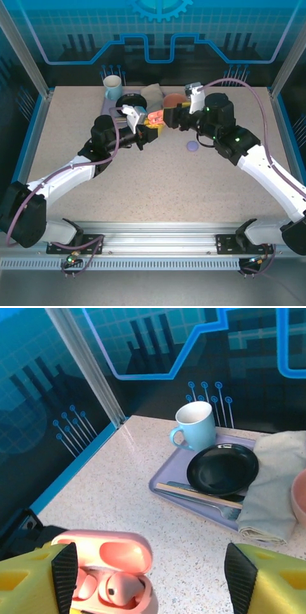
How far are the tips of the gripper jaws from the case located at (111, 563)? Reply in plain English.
The gap is 4.9 cm.
